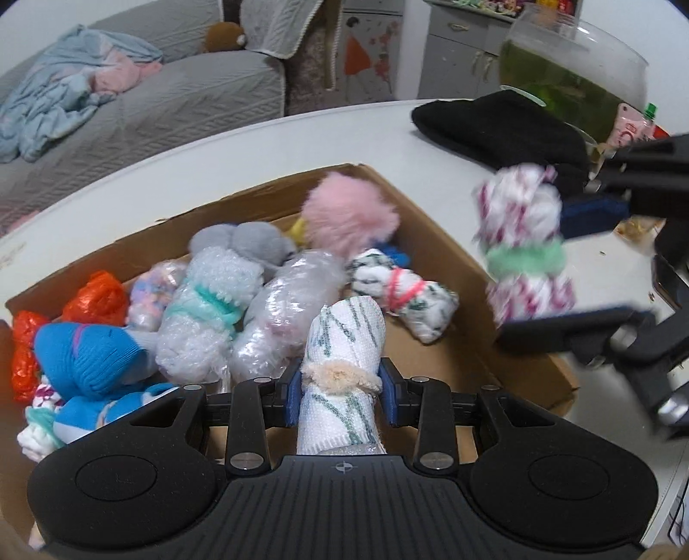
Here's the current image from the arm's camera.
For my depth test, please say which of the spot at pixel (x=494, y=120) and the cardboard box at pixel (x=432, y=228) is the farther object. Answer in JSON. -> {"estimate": "spot at pixel (x=494, y=120)"}
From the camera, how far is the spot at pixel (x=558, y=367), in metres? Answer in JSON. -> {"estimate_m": 0.134}
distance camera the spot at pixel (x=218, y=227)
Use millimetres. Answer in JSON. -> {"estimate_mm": 190}
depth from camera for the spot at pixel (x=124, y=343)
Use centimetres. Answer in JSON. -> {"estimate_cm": 13.9}
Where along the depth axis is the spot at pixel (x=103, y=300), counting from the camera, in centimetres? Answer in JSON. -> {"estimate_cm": 16.5}
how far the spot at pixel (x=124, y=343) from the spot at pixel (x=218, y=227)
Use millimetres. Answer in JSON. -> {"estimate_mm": 92}
